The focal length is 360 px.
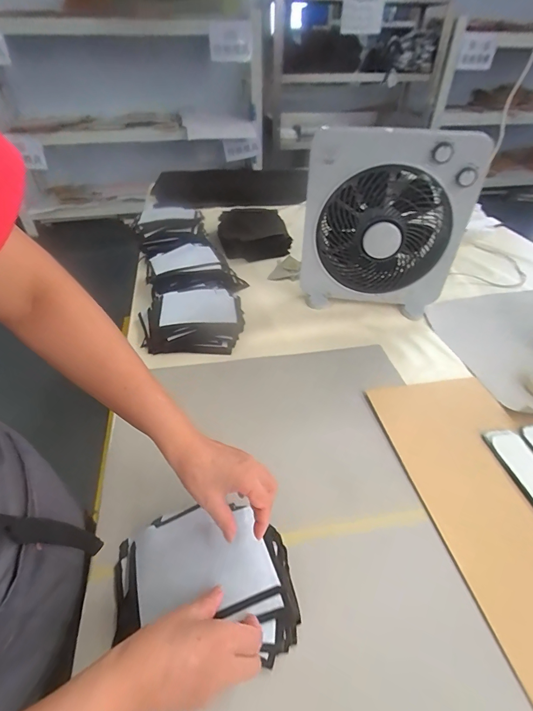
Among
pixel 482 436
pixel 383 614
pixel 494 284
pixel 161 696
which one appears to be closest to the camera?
pixel 161 696

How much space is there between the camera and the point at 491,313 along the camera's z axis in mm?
782

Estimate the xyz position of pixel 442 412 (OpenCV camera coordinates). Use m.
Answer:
(0.309, 0.100, 0.631)

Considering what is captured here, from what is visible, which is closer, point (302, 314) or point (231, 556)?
point (231, 556)

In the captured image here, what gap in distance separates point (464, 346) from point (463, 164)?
0.37 m

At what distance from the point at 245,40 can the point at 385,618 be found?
9.063 ft

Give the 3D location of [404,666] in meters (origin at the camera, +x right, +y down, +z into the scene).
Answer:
(0.148, 0.334, 0.386)

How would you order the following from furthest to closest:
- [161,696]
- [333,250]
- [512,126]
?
[512,126]
[333,250]
[161,696]

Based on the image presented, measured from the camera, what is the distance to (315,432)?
0.65 meters

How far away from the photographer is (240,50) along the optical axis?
2.19m

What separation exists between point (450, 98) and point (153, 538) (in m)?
2.77

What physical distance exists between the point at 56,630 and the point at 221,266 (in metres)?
0.71

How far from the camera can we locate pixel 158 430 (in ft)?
1.24

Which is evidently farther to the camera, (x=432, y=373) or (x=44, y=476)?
(x=432, y=373)

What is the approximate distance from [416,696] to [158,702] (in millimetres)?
261

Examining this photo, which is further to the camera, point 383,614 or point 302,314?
point 302,314

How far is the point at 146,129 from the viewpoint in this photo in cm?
215.5

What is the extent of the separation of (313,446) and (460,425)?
0.819ft

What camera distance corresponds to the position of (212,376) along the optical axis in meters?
0.72

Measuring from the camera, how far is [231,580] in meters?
0.42

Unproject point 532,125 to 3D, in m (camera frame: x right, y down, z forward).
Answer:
(1.514, -1.308, 2.050)

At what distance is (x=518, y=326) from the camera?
0.75m

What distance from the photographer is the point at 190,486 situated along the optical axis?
380 mm
